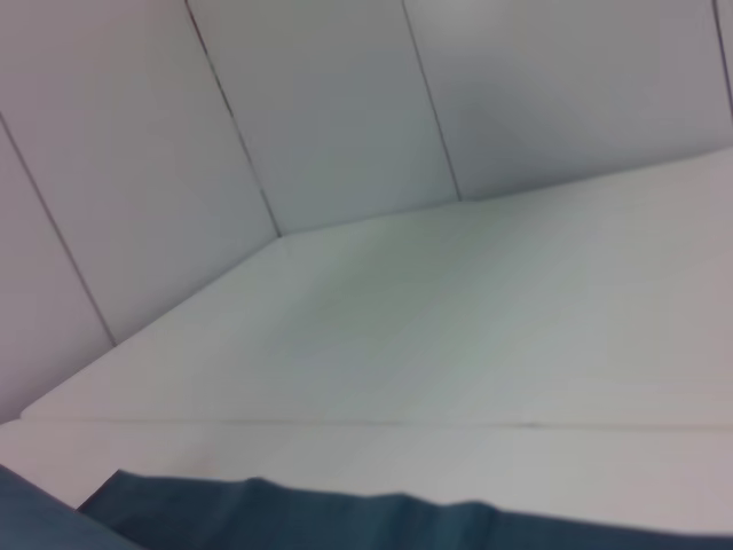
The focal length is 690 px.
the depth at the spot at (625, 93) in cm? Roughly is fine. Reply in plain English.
95 cm, roughly.
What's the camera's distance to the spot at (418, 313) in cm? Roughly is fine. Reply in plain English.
Estimated at 77 cm.
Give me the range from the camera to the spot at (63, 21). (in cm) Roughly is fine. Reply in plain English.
Its depth is about 102 cm.
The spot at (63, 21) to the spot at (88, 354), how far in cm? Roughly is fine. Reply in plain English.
Approximately 49 cm.
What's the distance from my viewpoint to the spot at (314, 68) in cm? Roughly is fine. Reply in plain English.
The camera is 115 cm from the spot at (314, 68).
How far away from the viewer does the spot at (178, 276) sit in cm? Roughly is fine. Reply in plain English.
117 cm from the camera.
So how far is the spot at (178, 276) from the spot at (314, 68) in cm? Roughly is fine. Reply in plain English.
About 42 cm, straight-line.
